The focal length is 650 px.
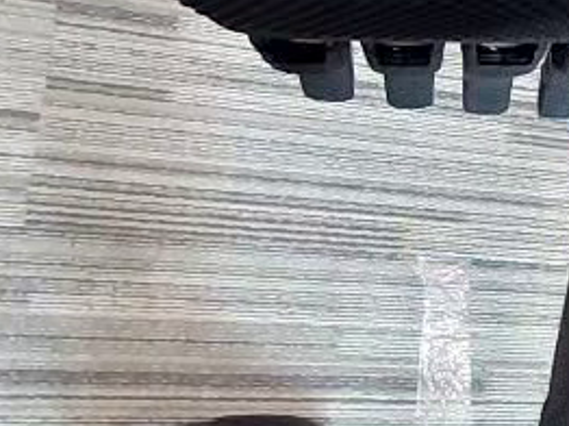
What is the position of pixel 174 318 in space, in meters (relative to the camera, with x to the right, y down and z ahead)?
(-0.085, 0.086, 0.577)

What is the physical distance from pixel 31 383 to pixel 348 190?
288 millimetres

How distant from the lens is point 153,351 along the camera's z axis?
1.885 ft

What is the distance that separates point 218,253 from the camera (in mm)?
583

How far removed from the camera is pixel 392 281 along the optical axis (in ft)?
1.910

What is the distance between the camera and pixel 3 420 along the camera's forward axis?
1.885 feet

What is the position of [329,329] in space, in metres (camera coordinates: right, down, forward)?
(0.039, 0.101, 0.577)

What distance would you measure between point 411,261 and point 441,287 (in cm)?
3.7

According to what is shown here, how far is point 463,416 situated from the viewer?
56.9 centimetres

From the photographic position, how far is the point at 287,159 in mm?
593

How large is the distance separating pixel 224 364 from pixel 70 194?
0.186 m

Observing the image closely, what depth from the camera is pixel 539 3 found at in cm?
5.4

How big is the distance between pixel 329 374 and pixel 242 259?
12.4 cm

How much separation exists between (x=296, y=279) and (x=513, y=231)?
0.208 metres

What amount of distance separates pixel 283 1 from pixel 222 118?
538 millimetres

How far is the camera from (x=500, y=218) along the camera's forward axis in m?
0.591

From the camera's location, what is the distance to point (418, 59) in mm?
110

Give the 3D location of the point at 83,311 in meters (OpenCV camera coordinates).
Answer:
(-0.153, 0.078, 0.580)
